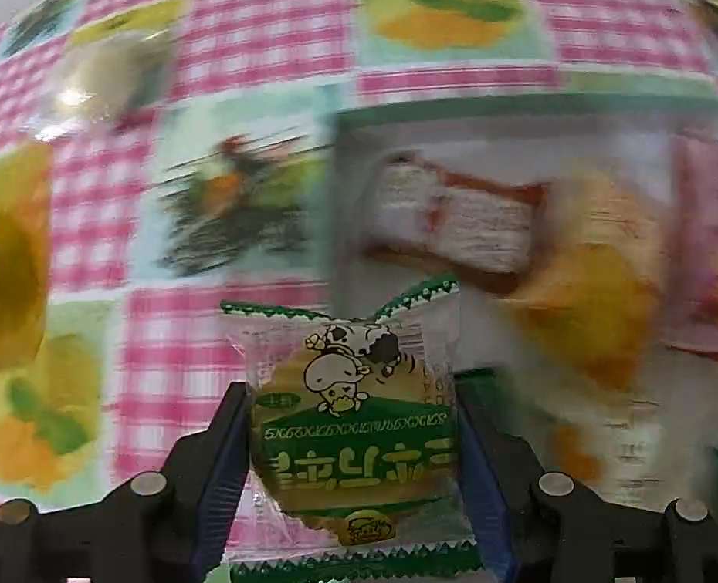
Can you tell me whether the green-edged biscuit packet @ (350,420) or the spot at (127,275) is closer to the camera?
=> green-edged biscuit packet @ (350,420)
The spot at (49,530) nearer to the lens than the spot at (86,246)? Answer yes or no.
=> Yes.
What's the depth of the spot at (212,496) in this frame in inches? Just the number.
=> 3.0
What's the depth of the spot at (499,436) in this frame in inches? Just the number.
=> 3.6
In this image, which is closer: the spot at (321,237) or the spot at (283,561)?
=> spot at (283,561)
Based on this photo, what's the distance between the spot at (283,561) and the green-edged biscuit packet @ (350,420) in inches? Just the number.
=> 1.5
